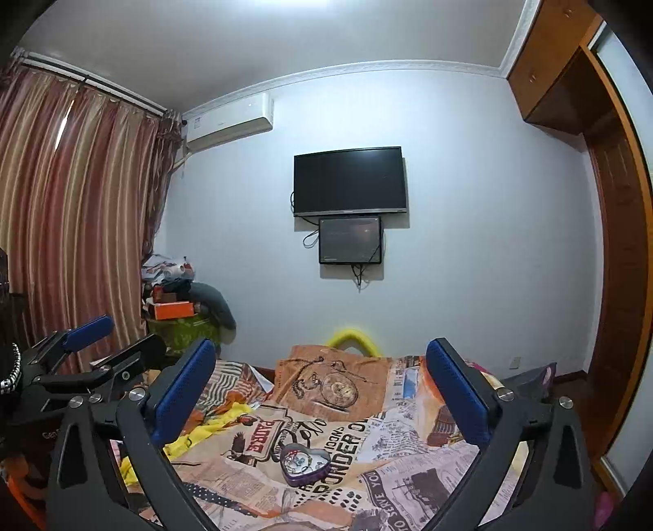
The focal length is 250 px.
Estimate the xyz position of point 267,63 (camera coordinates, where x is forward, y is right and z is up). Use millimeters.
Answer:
(1462, -399, 1625)

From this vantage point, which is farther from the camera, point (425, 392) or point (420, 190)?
point (420, 190)

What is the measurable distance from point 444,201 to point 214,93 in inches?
84.12

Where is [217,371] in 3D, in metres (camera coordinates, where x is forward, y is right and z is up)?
(1.148, -0.515, -0.523)

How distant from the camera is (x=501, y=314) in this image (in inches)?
53.03

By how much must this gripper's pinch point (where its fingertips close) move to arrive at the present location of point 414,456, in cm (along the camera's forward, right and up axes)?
(24.1, 19.0, -33.1)

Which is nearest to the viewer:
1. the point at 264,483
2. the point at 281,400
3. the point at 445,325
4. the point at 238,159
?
the point at 264,483

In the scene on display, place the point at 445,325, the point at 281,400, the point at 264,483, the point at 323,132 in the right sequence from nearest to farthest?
the point at 264,483 < the point at 281,400 < the point at 445,325 < the point at 323,132

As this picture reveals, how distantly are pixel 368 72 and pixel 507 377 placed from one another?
256.1 cm

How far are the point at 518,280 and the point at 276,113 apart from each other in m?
2.195

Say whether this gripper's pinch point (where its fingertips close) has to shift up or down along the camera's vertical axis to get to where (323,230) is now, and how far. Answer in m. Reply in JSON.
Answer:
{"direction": "up", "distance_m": 0.290}

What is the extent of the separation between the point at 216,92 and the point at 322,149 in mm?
1219

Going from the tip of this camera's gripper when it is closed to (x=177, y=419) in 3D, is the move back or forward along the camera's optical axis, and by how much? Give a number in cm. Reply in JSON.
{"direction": "back", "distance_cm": 5.4}

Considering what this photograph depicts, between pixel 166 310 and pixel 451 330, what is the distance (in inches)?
74.41

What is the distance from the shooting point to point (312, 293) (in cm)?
170.5

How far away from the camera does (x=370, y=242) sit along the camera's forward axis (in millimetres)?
1515

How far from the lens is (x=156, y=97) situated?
5.088 feet

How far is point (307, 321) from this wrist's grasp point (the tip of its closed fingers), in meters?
1.628

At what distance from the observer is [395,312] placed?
1555 mm

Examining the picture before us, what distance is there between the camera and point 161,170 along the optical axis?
1.874m

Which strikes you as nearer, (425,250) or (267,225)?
(425,250)

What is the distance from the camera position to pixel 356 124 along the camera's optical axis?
1.576 meters

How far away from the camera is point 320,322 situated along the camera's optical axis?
5.568 feet

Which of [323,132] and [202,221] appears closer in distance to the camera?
[323,132]

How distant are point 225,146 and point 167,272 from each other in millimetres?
1159

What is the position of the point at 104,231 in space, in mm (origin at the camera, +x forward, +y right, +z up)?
(1311, -1538, 277)

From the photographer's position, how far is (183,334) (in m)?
1.504
